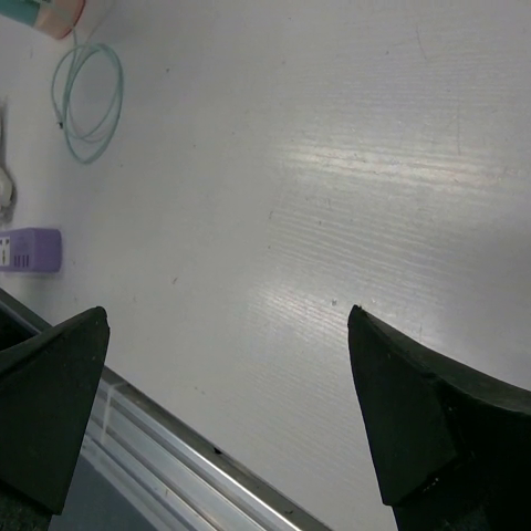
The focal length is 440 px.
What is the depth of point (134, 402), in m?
0.396
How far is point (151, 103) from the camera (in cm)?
38.4
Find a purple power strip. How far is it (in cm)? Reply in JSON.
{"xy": [24, 249], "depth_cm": 47.7}
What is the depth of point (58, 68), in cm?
49.3
